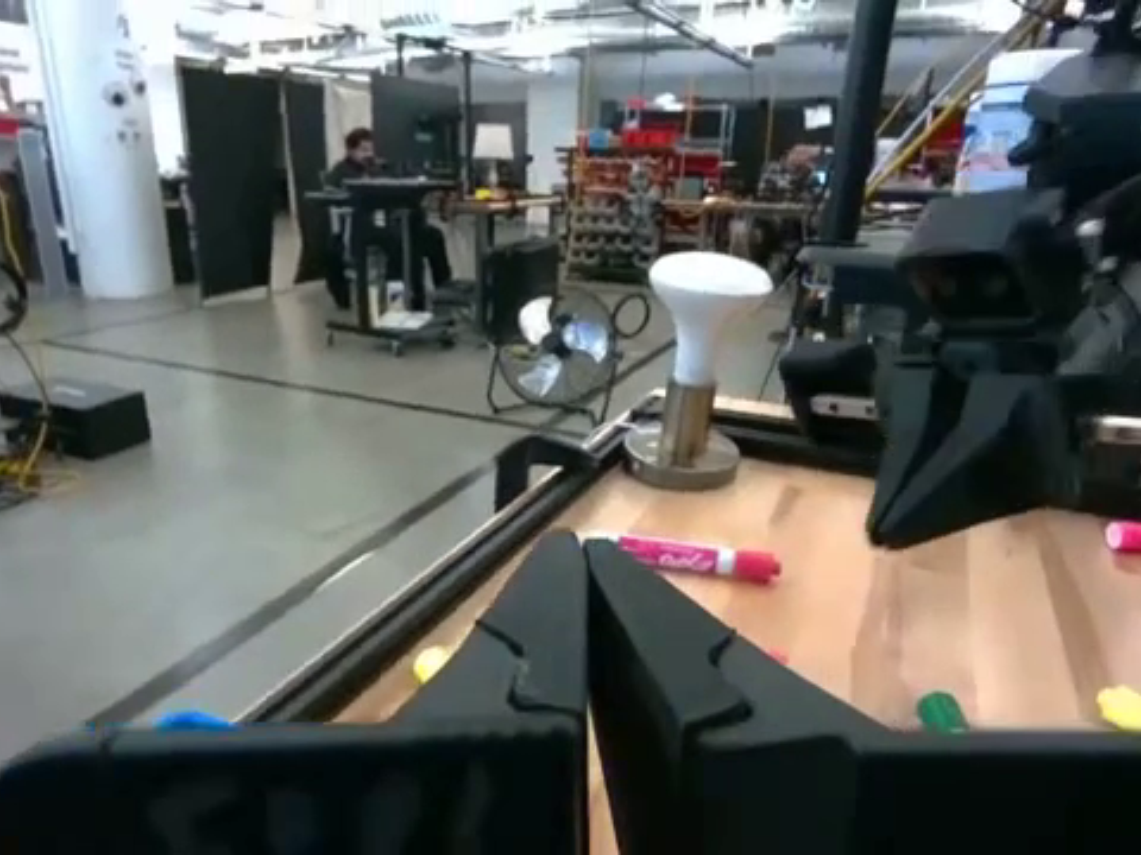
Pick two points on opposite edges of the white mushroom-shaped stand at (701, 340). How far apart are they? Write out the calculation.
Real size: about 18.5 cm
Opposite edges: (681, 488), (714, 255)
Size in pixels = sqrt((714 - 681)^2 + (488 - 255)^2) = 235 px
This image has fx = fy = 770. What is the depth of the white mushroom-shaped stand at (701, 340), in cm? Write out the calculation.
Distance = focal length * real size / size in pixels = 770 * 18.5 / 235 = 60.6 cm
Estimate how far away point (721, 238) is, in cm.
546.5
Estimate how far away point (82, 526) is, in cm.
234.5
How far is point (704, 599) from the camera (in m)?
0.467
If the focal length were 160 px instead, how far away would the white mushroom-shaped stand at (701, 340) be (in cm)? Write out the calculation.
Distance = focal length * real size / size in pixels = 160 * 18.5 / 235 = 12.6 cm
